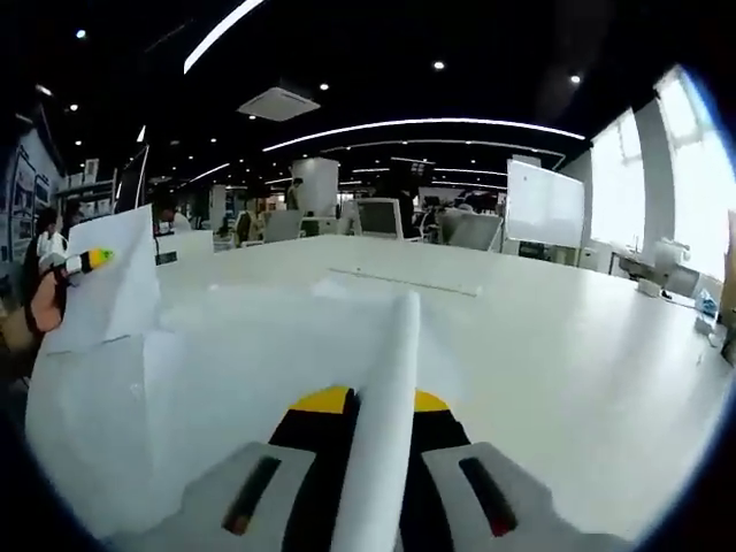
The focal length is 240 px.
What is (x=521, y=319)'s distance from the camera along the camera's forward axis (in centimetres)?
27.9

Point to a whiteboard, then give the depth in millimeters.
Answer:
[543,205], 1451 millimeters

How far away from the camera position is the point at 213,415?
0.343 feet

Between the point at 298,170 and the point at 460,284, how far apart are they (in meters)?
6.333

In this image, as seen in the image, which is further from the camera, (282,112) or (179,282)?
(282,112)

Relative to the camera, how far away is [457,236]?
51.69 inches

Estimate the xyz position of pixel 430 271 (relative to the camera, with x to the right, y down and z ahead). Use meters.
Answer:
(0.134, -0.016, 0.514)

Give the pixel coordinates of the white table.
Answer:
[575,334]

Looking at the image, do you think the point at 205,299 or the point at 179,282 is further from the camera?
the point at 179,282

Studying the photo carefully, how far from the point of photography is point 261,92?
2211 millimetres

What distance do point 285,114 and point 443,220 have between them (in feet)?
9.508

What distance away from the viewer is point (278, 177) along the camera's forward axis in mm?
5302

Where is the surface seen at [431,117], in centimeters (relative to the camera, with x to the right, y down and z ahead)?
(109.2, -278.8, 340.8)

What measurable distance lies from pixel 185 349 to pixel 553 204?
85.70 inches

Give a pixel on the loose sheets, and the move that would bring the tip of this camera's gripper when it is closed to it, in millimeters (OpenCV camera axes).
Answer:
(230, 345), offset (-131, 2, 53)

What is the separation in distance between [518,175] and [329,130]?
13.027 feet

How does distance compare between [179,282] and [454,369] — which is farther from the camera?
[179,282]

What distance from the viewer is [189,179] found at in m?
4.827

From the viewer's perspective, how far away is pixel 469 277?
0.476 m

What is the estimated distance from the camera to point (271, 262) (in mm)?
553
